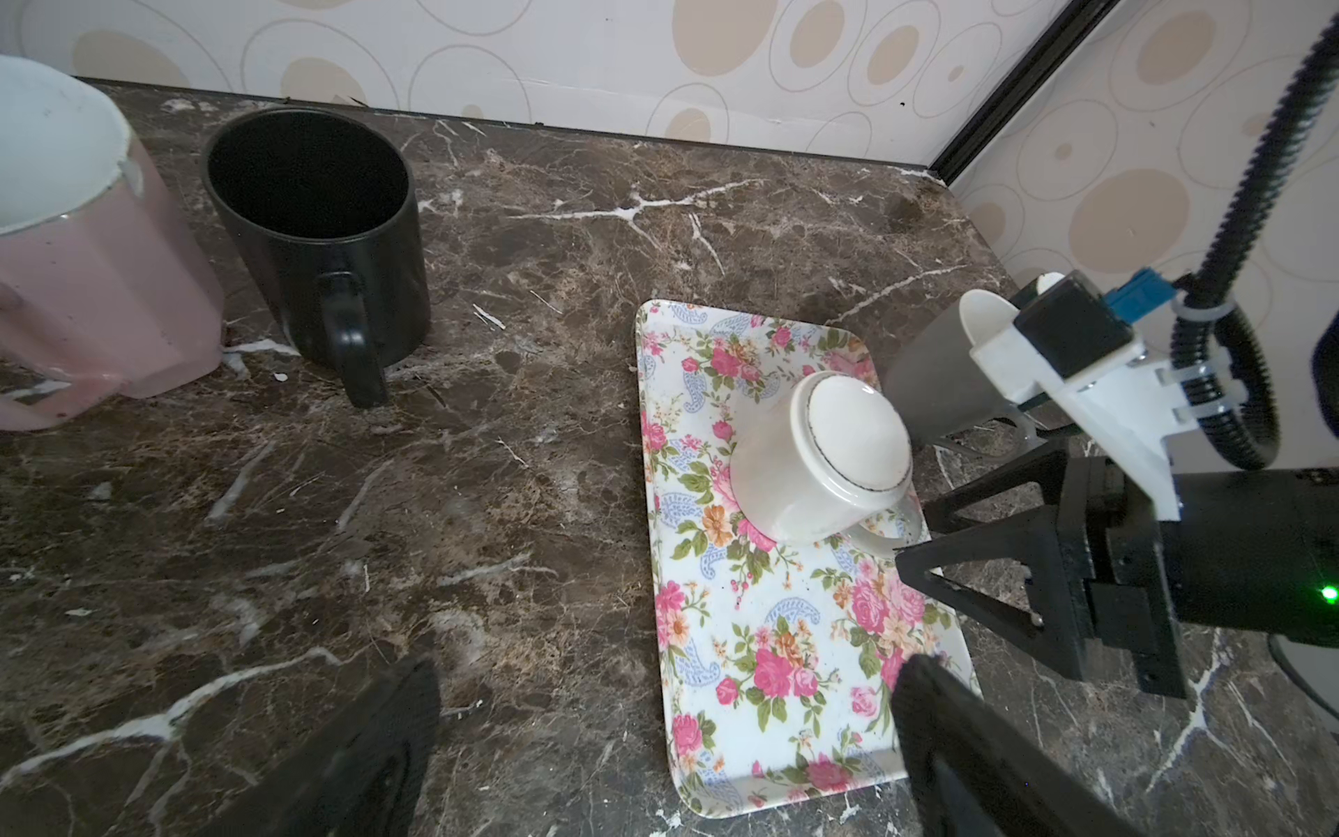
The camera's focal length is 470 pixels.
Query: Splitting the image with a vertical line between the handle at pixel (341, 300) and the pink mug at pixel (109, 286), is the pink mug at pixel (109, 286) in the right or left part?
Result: left
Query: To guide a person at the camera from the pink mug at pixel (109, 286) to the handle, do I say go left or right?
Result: right
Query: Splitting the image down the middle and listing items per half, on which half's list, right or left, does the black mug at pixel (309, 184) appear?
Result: left
